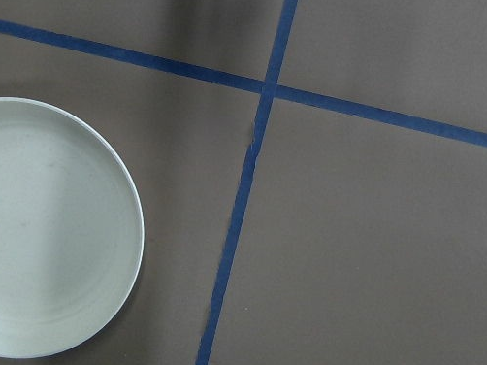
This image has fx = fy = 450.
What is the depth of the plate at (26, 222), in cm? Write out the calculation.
True size ≈ 20.5 cm
Edge pixels: (26, 99), (26, 357)
Apparent size = 357 − 99 = 258 px
Depth = focal length × true size ÷ apparent size = 450 × 20.5 ÷ 258 = 35.8 cm
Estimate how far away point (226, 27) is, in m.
0.347
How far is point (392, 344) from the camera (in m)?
0.366
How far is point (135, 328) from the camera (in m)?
0.376
